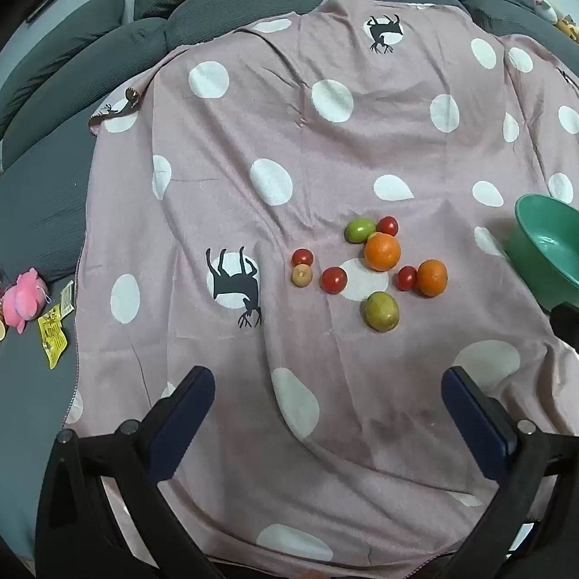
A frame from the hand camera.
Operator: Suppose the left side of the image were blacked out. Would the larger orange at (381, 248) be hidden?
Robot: no
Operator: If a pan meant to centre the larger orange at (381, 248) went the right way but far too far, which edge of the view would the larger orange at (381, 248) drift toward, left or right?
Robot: left
